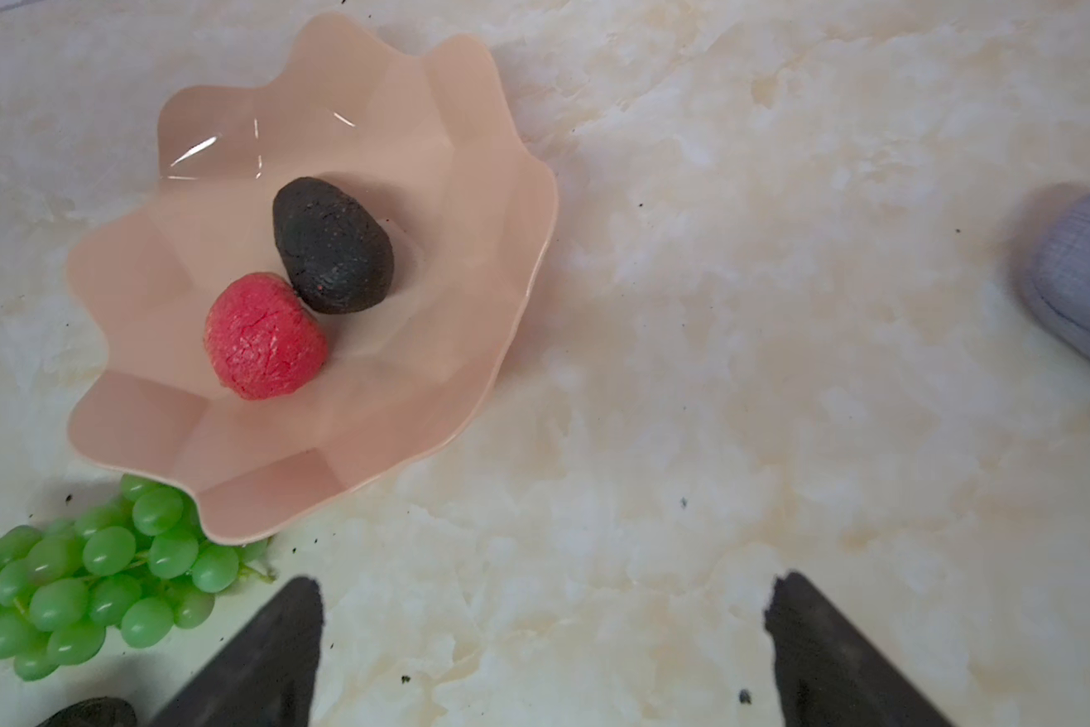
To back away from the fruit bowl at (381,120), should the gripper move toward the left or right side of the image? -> right
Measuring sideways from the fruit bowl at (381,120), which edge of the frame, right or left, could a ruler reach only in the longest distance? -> right
